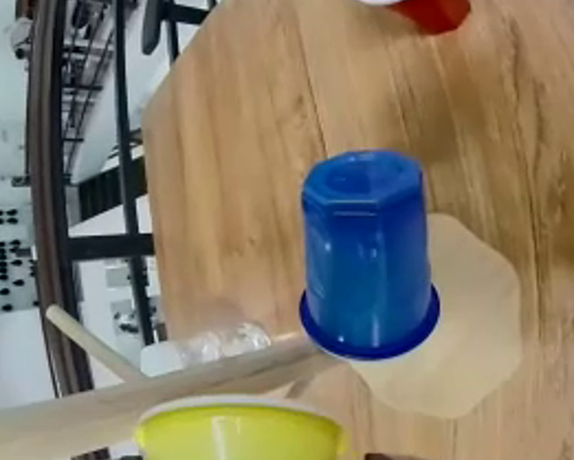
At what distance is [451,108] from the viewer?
0.774 ft

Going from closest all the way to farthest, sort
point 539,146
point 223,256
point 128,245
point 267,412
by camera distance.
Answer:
point 267,412, point 539,146, point 223,256, point 128,245

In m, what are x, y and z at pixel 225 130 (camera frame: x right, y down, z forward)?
(-0.082, -0.137, 0.452)

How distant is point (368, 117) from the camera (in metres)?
0.290

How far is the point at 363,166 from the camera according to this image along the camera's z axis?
13.2 centimetres

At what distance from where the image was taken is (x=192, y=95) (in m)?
0.523

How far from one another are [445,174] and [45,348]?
22.046ft

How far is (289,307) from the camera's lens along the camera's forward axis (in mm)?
359

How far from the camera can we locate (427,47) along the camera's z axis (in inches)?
9.75

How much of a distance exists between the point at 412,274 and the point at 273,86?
1.028 feet

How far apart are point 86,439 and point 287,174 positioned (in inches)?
12.49

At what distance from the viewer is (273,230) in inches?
14.98

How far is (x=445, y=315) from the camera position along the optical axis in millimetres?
227

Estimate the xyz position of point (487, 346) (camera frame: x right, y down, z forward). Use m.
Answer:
(0.140, 0.075, 0.204)

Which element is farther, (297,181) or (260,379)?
(297,181)

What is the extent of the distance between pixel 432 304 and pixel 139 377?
0.443 feet

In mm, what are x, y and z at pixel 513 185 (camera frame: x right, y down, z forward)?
(149, -34, 205)

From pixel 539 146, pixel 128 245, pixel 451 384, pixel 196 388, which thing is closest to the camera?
pixel 196 388

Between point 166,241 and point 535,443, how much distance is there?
607 mm

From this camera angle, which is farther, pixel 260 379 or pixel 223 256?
pixel 223 256

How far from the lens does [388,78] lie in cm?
27.4

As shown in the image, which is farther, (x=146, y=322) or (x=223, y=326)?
(x=146, y=322)

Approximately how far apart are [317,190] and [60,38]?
1.015 meters
